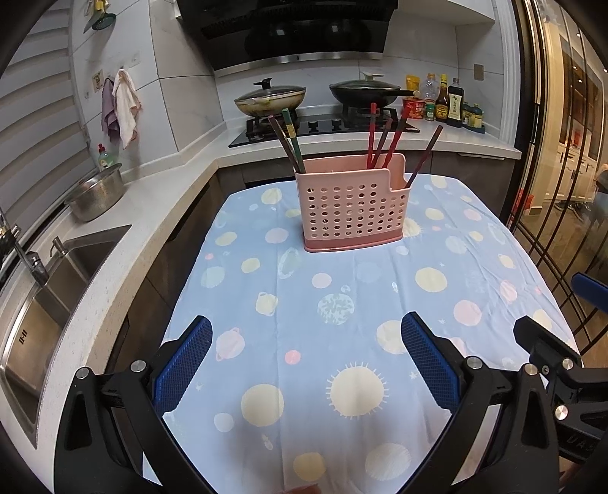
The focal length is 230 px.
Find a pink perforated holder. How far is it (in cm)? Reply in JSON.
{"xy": [351, 206], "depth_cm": 35.1}
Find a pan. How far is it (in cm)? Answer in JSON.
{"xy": [360, 93], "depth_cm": 78.6}
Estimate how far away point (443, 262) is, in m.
0.354
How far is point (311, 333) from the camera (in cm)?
29.0
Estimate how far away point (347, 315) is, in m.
0.306
